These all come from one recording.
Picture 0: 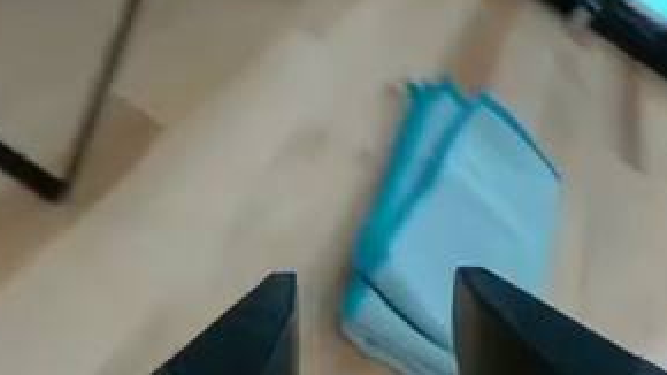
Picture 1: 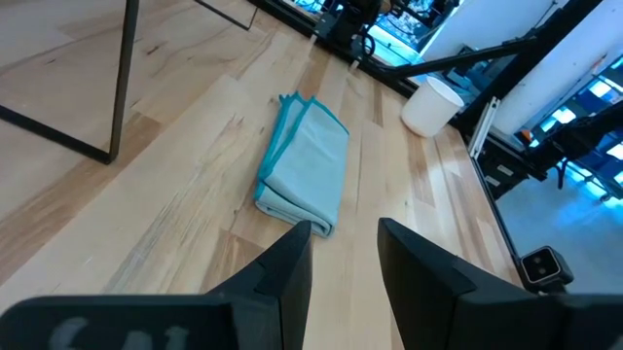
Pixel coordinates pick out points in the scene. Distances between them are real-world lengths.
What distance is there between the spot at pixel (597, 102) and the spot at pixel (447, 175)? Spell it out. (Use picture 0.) twenty-seven centimetres
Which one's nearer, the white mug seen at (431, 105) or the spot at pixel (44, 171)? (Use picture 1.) the spot at pixel (44, 171)
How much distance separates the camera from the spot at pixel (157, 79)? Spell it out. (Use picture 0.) thirty-six centimetres
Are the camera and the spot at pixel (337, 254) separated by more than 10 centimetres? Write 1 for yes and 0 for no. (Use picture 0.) 1
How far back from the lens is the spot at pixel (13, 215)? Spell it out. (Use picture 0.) twenty-seven centimetres
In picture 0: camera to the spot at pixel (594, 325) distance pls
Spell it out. forty centimetres
